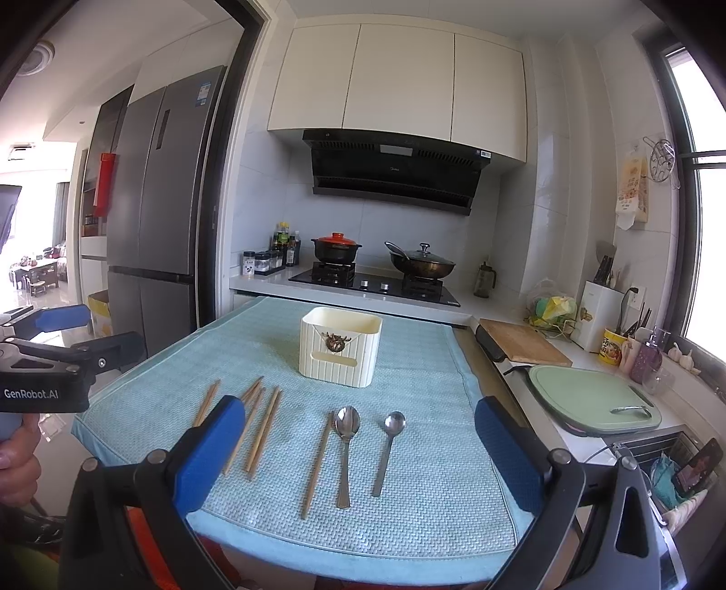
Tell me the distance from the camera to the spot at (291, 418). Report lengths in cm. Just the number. 44.6
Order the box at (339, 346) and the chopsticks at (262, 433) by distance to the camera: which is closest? chopsticks
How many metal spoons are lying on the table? Two spoons
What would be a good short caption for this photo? Utensils laid out in a kitchen
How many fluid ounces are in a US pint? There are 16 US fluid ounces in a US pint.
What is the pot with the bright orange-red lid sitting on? It is sitting on the black stove.
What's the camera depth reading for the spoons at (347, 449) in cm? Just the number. 39.3
